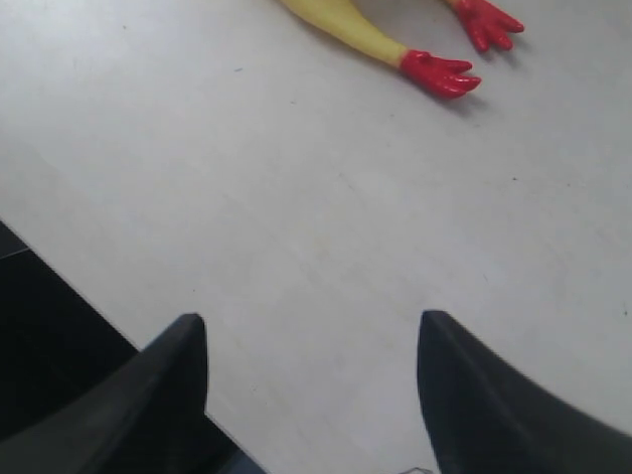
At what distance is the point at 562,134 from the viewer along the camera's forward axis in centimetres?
29.4

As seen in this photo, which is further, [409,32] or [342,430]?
[409,32]

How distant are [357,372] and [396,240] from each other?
0.257 feet

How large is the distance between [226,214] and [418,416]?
157 mm

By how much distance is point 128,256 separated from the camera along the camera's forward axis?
29.4 cm

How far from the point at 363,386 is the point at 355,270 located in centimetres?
6.5

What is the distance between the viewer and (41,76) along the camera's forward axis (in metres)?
0.309

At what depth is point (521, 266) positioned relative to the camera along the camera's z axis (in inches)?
11.26

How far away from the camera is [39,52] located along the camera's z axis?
31.1 centimetres

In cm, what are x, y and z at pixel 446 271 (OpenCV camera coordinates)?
(7.5, 2.0, 28.7)

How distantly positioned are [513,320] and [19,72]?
334 millimetres

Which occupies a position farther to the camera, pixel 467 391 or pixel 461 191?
pixel 461 191

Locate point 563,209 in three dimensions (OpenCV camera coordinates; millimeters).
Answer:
(142, -16, 289)

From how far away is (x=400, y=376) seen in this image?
28.1 centimetres

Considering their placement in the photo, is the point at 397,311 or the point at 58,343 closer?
the point at 397,311

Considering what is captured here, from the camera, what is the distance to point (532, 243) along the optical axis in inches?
11.31

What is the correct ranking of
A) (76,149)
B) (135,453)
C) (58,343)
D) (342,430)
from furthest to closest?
(58,343), (76,149), (342,430), (135,453)

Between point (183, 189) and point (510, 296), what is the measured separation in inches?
7.88

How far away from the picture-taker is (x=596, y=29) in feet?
0.987

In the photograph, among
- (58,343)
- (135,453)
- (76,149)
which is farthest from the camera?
(58,343)

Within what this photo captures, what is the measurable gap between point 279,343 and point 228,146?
121 mm

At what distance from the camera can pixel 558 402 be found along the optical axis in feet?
0.264

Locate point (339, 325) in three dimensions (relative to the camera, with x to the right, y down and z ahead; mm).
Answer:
(13, 50, 285)
